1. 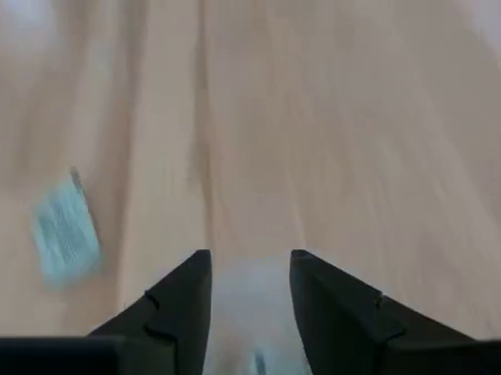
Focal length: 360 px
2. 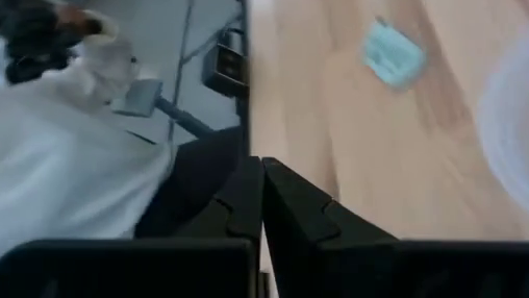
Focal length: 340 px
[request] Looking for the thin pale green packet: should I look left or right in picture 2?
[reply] right
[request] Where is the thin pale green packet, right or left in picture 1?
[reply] left
